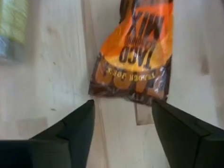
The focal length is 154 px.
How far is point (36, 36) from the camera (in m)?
0.156
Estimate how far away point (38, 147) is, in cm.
3.9
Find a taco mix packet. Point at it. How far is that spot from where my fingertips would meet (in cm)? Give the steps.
Where the fingertips would meet: pixel (127, 108), depth ≈ 10.9 cm
Taco mix packet: pixel (138, 57), depth ≈ 14.7 cm
Forward = object depth - fingertip depth = 14.7 - 10.9 = 3.8 cm
Right of the fingertips ≈ 1.4 cm
Down from the fingertips ≈ -4.2 cm
Distance = √(forward² + right² + down²) = √(3.8² + 1.4² + (-4.2)²) = 5.8 cm
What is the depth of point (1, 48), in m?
0.117
